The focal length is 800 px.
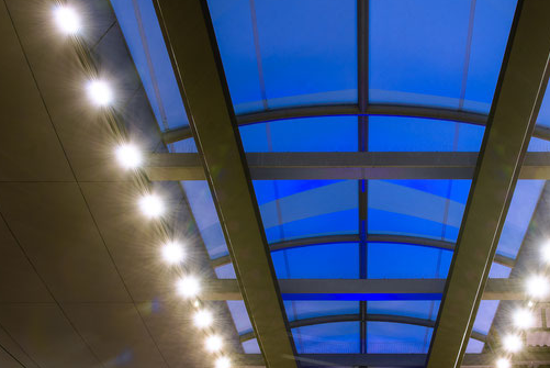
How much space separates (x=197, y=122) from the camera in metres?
12.1

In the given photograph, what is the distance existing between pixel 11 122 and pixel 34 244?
394 centimetres

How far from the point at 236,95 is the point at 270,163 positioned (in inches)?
51.8

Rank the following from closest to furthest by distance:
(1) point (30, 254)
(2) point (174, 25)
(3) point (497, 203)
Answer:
(2) point (174, 25) < (3) point (497, 203) < (1) point (30, 254)

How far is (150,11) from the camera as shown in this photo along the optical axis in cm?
1151

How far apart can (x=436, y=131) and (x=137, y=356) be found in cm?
1099

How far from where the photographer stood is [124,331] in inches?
775

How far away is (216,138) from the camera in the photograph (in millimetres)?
12456

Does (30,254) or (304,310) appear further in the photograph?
(304,310)

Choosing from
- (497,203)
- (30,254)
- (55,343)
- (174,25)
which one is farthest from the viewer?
(55,343)

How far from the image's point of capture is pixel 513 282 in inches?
680

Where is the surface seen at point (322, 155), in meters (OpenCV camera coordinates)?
(0.82, -0.48, 13.85)

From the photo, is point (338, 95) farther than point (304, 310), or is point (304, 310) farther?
point (304, 310)

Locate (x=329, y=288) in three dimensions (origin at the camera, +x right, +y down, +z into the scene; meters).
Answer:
(1.23, 2.33, 17.74)

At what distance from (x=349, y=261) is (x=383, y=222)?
214 centimetres

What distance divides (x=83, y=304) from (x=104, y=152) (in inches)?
249

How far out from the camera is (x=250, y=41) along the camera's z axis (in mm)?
12447

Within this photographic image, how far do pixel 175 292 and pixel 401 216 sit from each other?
5.23 m

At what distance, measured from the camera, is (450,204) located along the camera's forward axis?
630 inches

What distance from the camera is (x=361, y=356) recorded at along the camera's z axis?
23.0 metres

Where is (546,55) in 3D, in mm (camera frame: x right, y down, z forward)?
(3566, -1694, 10399)

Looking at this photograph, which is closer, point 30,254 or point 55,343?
point 30,254

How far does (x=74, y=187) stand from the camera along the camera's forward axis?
13.7 metres
